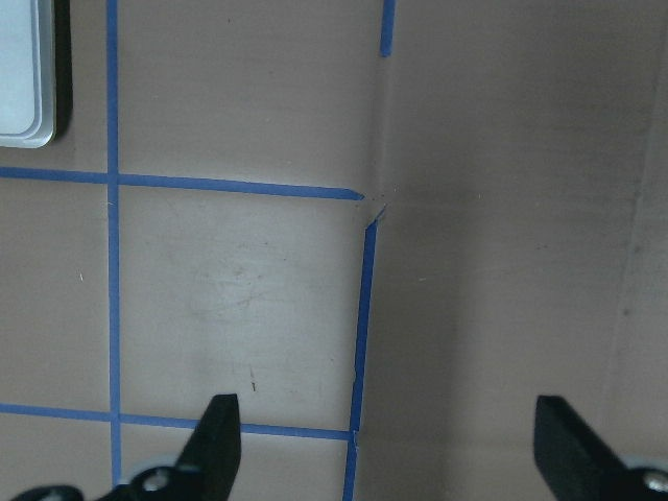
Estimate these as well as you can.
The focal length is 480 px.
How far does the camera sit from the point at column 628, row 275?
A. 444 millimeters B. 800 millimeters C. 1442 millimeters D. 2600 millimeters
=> A
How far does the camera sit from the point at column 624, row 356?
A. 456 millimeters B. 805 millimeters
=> A
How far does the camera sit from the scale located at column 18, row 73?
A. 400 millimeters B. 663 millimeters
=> A
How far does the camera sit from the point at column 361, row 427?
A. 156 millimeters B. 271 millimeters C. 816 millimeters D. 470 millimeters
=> D
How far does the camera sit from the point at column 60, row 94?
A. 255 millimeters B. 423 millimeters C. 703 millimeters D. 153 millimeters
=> B
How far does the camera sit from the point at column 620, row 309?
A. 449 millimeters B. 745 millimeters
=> A
